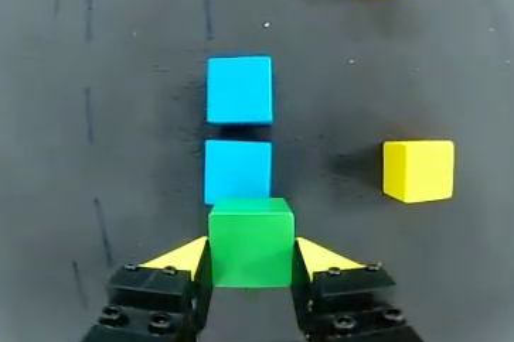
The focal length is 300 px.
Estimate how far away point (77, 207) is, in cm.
16.8
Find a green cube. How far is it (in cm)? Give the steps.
Pixel: (251, 239)
Edges: (208, 243), (295, 243)
Size in pixels = 295 - 208 = 87 px
Real size ≈ 3.0 cm
Depth = focal length · real size / size in pixels = 300 · 3.0 / 87 = 10.3 cm
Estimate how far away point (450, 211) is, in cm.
15.4
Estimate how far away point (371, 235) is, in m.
0.16
